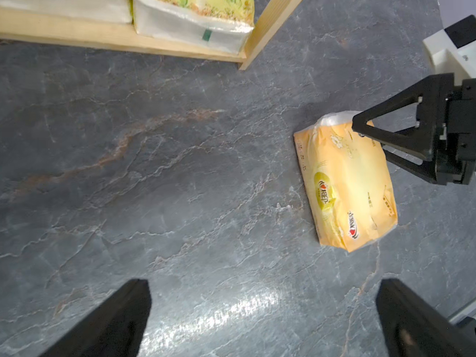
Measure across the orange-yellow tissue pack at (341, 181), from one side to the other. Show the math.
Actual span ≈ 9.9 cm
Edges: (305, 191), (388, 170)
Apparent span = √((388 − 305)² + (191 − 170)²) = 86 px
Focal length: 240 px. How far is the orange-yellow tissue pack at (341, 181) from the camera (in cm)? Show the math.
Distance from the camera = focal length × actual span / apparent span = 240 × 9.9 / 86 = 27.6 cm
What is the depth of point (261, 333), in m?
0.238
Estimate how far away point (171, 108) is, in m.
0.234
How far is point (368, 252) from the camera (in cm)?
31.6
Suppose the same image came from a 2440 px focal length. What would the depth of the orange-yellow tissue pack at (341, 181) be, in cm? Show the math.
Distance from the camera = focal length × actual span / apparent span = 2440 × 9.9 / 86 = 280.9 cm
